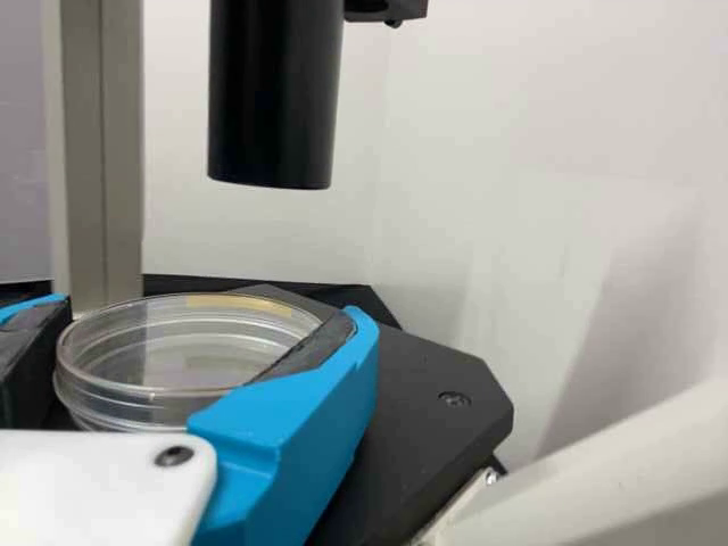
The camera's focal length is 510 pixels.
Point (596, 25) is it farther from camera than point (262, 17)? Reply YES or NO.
YES
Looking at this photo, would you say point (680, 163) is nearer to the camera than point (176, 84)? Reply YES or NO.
YES
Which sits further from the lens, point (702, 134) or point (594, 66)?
point (594, 66)
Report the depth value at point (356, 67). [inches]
31.9 inches
